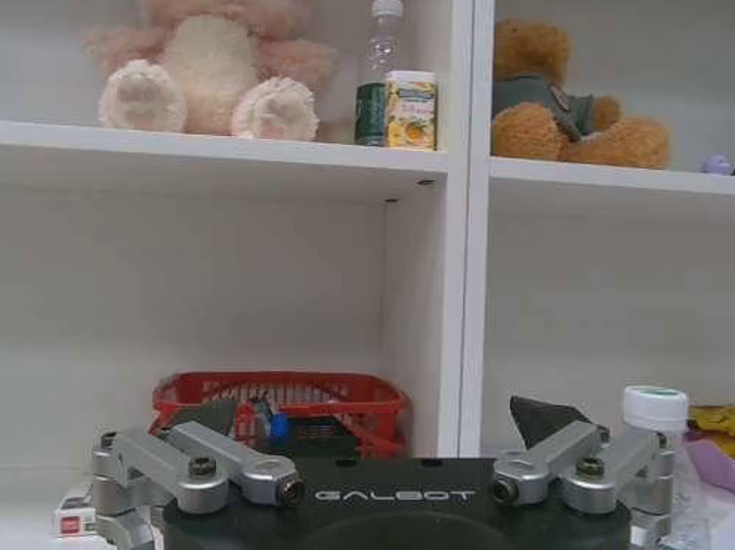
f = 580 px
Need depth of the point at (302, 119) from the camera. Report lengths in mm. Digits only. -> 503
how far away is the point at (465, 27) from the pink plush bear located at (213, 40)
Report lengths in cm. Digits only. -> 24.5
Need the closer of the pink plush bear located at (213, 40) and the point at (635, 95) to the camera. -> pink plush bear located at (213, 40)
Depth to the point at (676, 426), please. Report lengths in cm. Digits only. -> 31.2
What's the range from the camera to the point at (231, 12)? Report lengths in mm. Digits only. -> 582
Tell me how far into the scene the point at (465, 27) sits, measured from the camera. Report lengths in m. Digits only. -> 0.508
